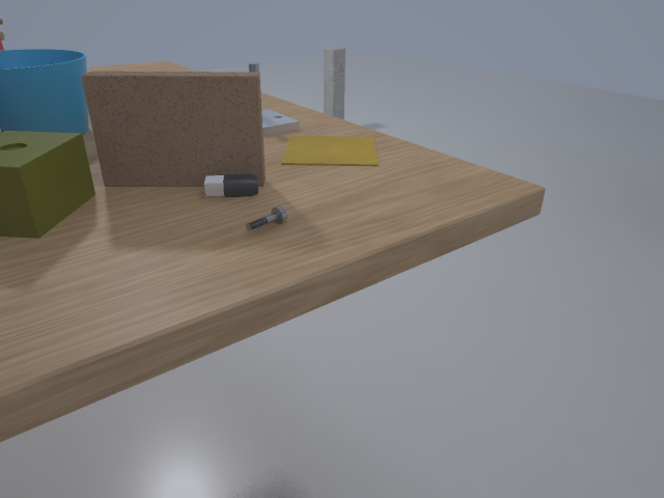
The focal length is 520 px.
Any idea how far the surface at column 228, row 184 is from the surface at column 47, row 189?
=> 5.5in
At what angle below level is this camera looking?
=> 28°
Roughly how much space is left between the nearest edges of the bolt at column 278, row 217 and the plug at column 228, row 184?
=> 1.9in
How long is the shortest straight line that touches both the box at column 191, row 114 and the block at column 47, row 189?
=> 0.7in
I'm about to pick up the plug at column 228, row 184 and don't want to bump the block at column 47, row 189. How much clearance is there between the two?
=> 3.9in
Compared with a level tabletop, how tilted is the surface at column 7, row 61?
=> 83°
